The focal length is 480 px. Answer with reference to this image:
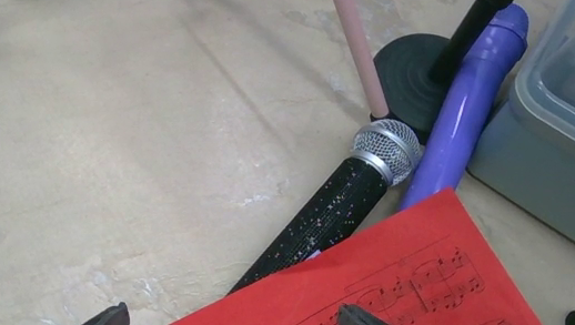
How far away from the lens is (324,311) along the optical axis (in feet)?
0.995

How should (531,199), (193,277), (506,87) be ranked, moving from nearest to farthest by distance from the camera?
(193,277), (531,199), (506,87)

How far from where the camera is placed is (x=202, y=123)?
1.306 ft

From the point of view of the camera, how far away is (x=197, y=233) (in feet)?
1.160

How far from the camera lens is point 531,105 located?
0.310 m

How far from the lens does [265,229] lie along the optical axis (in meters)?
0.363

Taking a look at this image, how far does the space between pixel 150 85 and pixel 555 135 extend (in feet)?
0.984

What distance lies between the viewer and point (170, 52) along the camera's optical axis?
42.6 centimetres

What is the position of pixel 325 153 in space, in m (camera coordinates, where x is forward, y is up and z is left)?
(0.401, 0.007, -0.030)

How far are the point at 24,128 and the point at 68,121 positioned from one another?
0.035m

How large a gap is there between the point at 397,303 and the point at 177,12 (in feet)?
1.042

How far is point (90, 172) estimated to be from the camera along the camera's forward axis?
364mm

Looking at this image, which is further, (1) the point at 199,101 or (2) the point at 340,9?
(1) the point at 199,101

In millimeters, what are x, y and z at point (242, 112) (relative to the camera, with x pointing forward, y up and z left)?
(408, 41, 39)

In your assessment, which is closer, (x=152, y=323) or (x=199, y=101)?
(x=152, y=323)

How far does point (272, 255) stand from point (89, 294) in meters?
0.133

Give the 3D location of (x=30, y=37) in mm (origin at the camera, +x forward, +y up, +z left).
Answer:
(414, 111, 228)

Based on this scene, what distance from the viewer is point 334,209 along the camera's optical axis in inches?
13.26

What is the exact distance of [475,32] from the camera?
1.219 ft

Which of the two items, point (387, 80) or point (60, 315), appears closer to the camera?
point (60, 315)

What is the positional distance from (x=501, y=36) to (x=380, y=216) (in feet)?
0.566

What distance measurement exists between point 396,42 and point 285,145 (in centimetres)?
14.5

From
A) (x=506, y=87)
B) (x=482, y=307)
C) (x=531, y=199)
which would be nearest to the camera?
(x=482, y=307)
